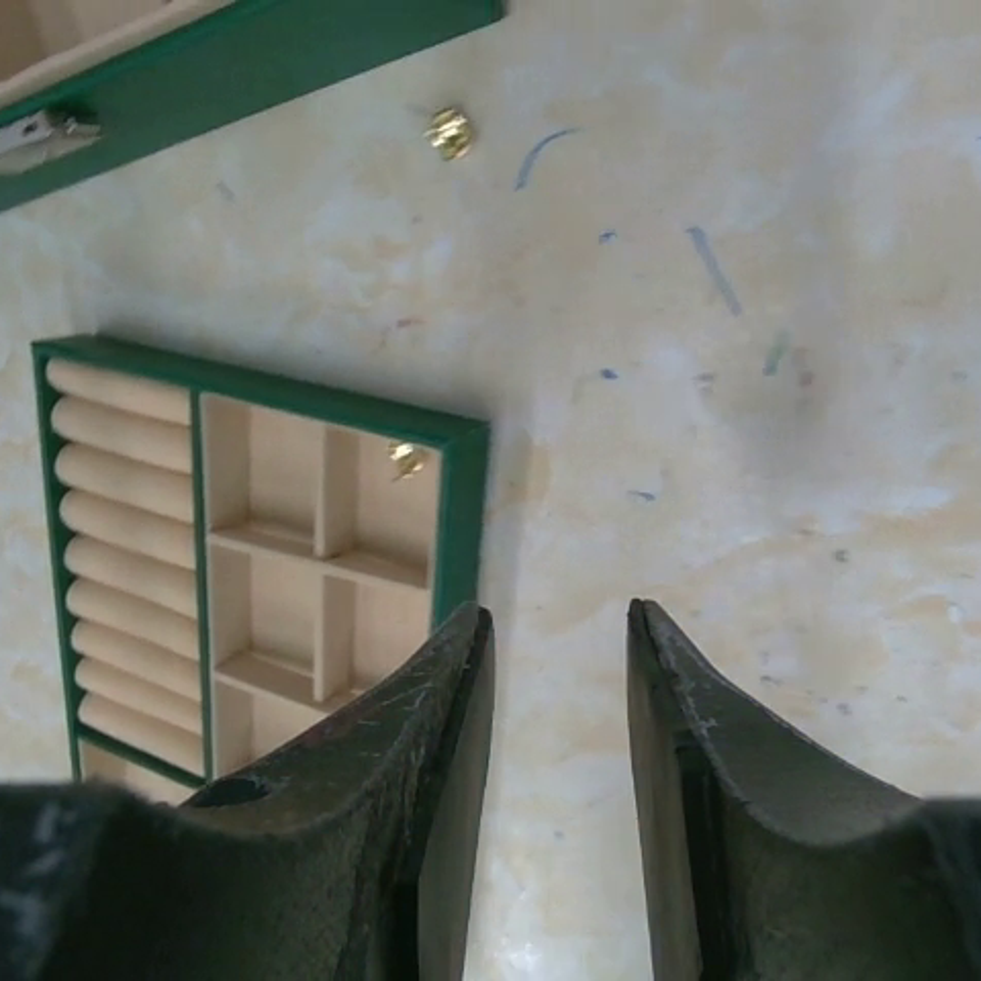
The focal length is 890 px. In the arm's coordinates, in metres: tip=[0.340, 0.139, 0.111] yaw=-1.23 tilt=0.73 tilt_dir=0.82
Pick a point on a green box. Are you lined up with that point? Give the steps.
Green box: pixel (125, 105)
Where the gripper would land if lowered vertically: (702, 496)
Error right in the picture ≈ -0.140 m
Error up in the picture ≈ 0.099 m
Picture right, in the arm's axes = (cos(yaw), sin(yaw)) = (cos(-1.23), sin(-1.23)) = (0.334, -0.942)
Picture up, in the arm's axes = (-sin(yaw), cos(yaw)) = (0.942, 0.334)
Move = error right × picture right + error up × picture up = -0.140 × (0.334, -0.942) + 0.099 × (0.942, 0.334) = (0.046, 0.165) m
Goal = tip + move = (0.340, 0.139) + (0.046, 0.165) = (0.386, 0.304) m
Length of the move = √(0.046² + 0.165²) = 0.171 m
Lined up (within 0.02 m)? 0.171 ≥ 0.02, so no
